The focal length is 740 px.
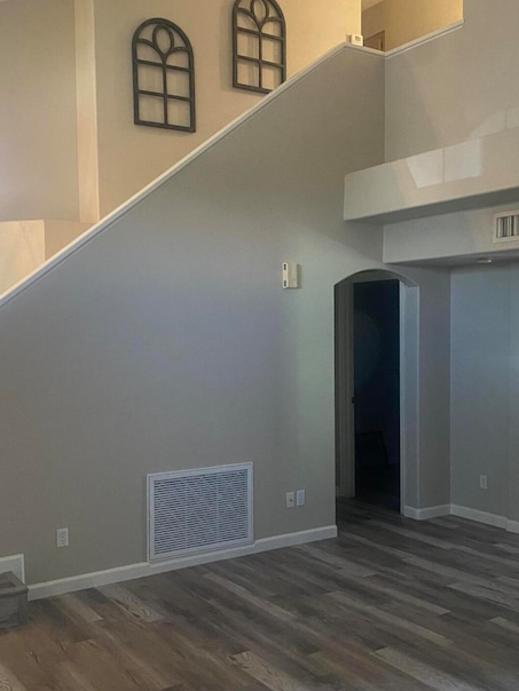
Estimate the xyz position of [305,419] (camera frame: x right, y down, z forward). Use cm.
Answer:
(35, 56, 560)

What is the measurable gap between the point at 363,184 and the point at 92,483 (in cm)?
292

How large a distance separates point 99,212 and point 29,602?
122 inches

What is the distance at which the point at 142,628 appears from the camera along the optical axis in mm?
3984

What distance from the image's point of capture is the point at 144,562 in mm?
4847

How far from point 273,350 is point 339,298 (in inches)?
73.3

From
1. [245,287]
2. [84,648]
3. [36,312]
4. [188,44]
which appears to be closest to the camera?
[84,648]

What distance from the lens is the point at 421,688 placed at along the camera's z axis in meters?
3.32

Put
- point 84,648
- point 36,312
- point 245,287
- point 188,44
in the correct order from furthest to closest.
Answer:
point 188,44
point 245,287
point 36,312
point 84,648

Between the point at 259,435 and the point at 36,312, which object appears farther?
the point at 259,435

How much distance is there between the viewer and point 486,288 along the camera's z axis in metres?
6.18

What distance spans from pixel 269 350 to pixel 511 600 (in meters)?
2.29

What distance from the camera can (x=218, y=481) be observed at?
16.9 ft

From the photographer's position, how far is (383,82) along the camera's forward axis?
19.4ft

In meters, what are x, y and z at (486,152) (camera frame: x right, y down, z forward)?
(1.38, -1.18, 4.62)

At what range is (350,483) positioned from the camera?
727cm

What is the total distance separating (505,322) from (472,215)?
1165 mm

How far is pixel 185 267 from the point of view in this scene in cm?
502

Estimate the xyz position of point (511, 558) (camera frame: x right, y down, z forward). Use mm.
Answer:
(1789, 1520, 5235)

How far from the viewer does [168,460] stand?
4935 mm

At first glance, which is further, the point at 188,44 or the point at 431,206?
the point at 188,44

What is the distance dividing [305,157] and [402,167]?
75 cm

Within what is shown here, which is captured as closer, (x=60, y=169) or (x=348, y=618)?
(x=348, y=618)
